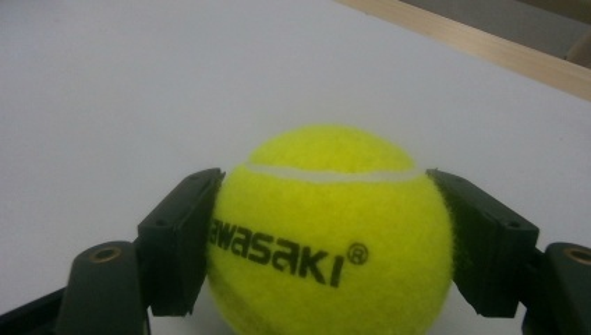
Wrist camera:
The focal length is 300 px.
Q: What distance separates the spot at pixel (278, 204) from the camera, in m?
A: That's 0.069 m.
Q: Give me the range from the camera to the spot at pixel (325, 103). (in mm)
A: About 183 mm from the camera.
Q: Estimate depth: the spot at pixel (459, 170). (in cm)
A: Maybe 16.1 cm.
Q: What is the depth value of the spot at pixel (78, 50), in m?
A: 0.194 m.
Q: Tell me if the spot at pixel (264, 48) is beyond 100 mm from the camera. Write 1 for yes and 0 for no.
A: 1
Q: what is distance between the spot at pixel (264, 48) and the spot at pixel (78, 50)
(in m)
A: Around 0.119 m.
